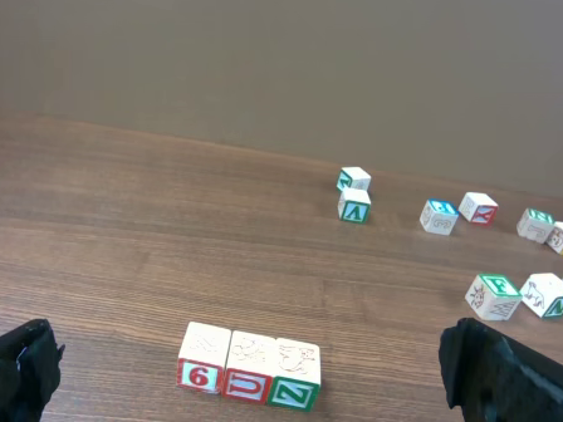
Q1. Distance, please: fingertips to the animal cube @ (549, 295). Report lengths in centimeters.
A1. I'd put it at 39.6 centimeters.

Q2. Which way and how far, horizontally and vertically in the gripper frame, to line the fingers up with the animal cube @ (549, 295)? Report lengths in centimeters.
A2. Move the gripper 27.3 centimeters to the right and 17.6 centimeters down.

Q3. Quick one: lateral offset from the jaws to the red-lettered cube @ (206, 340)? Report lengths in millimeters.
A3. About 32 millimeters to the left.

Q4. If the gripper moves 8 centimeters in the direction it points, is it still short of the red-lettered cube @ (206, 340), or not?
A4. yes

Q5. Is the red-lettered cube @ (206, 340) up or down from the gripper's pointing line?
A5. Move down.

